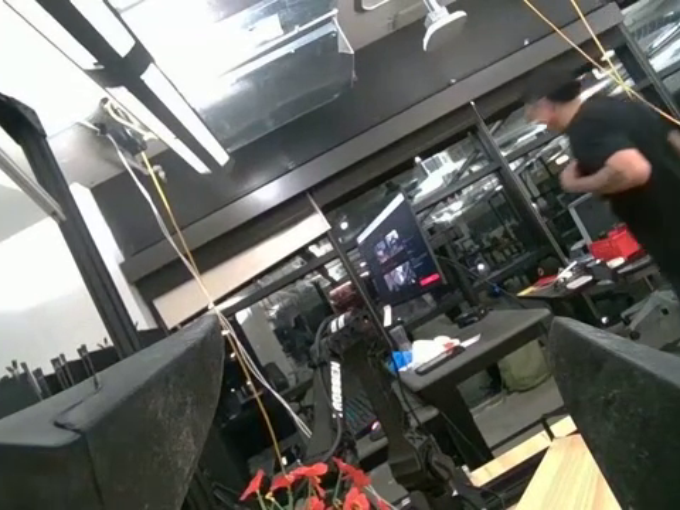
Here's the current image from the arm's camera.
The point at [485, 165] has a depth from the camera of 142 inches.
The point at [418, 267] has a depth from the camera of 57 inches.
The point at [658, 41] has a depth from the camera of 142 inches.
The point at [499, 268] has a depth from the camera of 140 inches.
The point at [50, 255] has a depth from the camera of 141 inches.
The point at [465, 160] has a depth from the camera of 142 inches.
